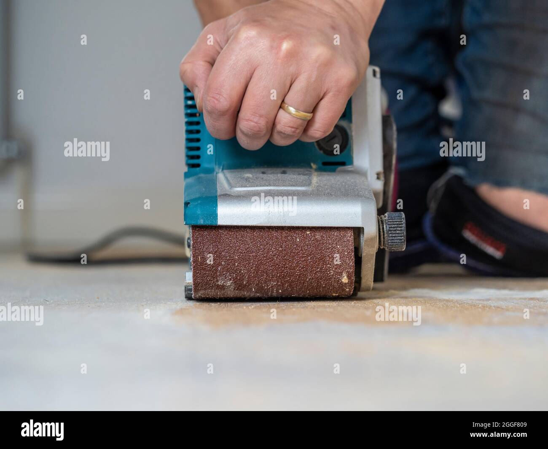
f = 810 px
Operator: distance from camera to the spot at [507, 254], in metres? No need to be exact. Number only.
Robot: 0.55
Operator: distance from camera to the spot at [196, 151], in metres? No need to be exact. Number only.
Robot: 0.44
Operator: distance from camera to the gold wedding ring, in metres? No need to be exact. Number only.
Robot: 0.40
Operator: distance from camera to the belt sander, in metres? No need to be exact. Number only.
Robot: 0.38
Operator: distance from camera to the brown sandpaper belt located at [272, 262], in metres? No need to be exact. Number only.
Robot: 0.38
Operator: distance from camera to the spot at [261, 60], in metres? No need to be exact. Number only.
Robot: 0.39
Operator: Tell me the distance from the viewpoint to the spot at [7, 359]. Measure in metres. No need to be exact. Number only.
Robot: 0.31
